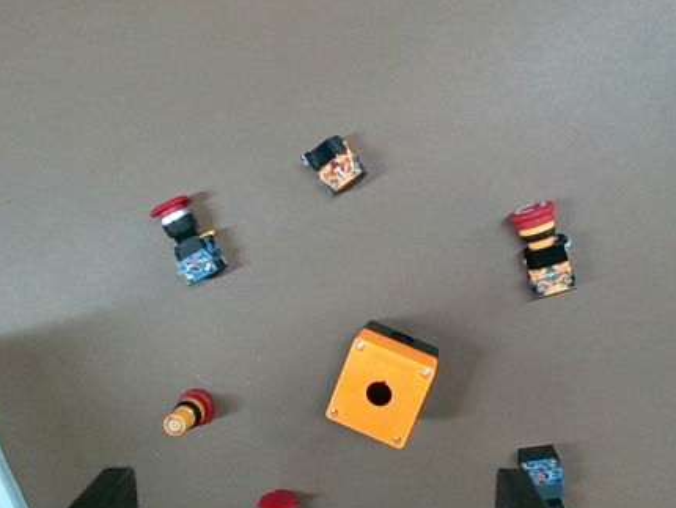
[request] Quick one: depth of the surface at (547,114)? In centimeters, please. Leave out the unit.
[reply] 50.4
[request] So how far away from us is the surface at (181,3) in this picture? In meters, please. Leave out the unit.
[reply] 0.565
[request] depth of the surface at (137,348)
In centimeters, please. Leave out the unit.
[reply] 62.4
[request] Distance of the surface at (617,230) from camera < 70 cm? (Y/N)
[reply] Y
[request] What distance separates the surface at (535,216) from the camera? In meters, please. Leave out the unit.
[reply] 0.486
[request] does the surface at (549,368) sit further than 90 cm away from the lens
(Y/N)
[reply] N
